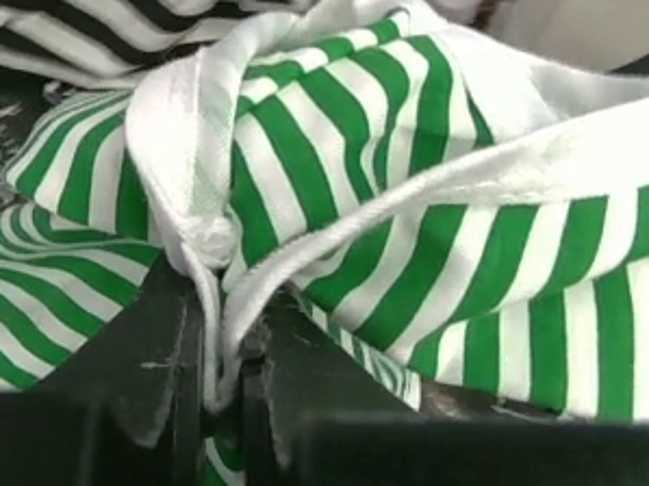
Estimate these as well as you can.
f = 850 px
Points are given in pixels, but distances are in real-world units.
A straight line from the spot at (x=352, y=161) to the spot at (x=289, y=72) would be 1.7 cm long.
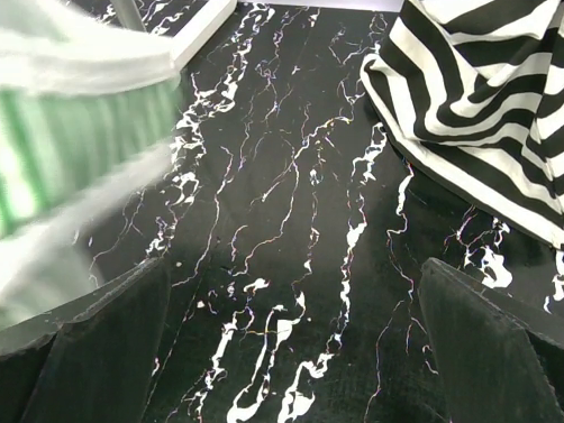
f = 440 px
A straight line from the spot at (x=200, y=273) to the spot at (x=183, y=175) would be 12.1 cm long.
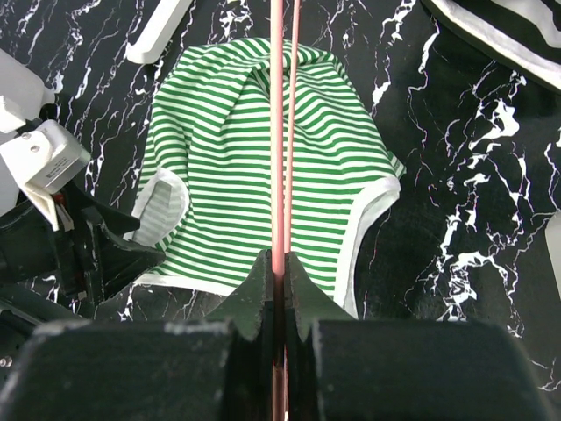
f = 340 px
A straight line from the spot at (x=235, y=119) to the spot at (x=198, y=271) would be 17.3 cm long.
